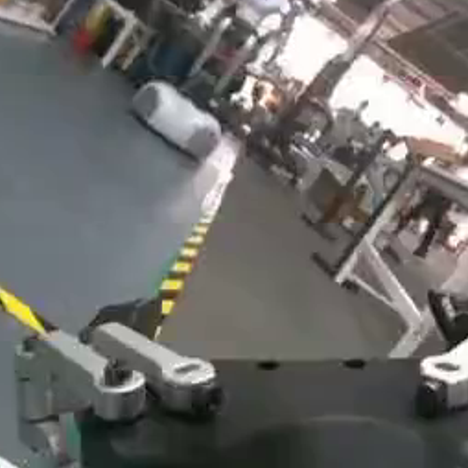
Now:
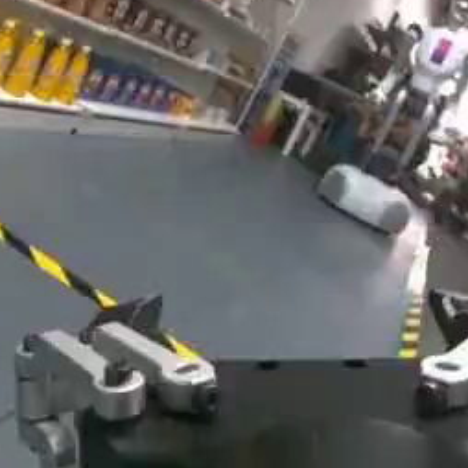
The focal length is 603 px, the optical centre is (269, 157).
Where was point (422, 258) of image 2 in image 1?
[222, 185]
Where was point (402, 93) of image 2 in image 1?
[227, 20]
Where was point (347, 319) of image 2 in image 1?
[126, 231]
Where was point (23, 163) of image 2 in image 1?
out of view
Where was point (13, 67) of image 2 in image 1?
out of view
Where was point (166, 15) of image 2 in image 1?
out of view
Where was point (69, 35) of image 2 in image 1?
out of view
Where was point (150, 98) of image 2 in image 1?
out of view
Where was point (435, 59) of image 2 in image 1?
out of view
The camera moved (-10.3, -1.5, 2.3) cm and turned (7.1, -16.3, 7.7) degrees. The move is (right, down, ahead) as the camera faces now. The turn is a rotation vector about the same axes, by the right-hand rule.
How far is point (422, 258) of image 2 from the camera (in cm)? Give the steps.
In image 1: (222, 185)
Lens distortion: small
Without the rotation = (222, 185) rotated by (-7.1, 16.3, -7.7) degrees = (405, 257)
Shift in x = 405 - 422 = -17 px
Pixels from centre = 405 - 269 = 136 px
Depth = (focal length * move right - pixels from centre * move ahead) / shift = (603 * (-10.3) - 136 * 2.3) / (-17) = (-6210.9 - 312.8) / (-17) = -6523.7 / (-17) = 383.7 cm
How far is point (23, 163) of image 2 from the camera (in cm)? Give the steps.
In image 1: out of view, so can't triangulate
Depth by eye ~ 180.2 cm
